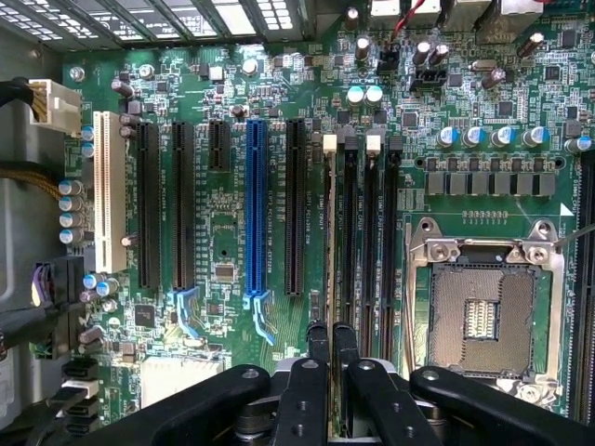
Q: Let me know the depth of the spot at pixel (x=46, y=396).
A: 0.210 m or so.
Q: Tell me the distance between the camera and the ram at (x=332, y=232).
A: Roughly 0.188 m.
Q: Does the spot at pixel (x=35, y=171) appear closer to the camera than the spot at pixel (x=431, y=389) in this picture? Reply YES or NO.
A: NO
